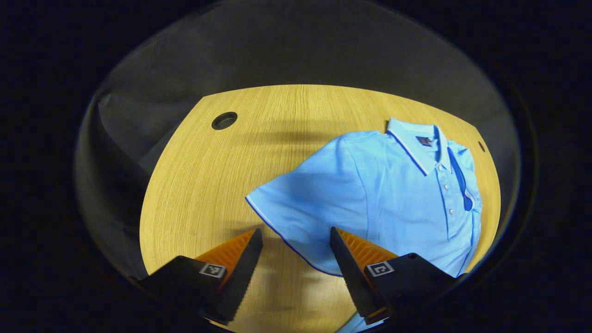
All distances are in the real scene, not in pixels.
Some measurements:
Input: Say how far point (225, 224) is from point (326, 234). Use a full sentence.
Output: Measured point to point, point (225, 224) and point (326, 234) are 0.112 m apart.
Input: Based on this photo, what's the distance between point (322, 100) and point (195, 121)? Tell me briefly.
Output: Point (322, 100) and point (195, 121) sit about 0.258 m from each other.
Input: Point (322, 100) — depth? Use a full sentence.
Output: From the viewpoint of this photo, point (322, 100) is 0.245 m away.
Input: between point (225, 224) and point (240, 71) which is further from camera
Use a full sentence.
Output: In this photo, of point (225, 224) and point (240, 71), the more distant one is point (240, 71).
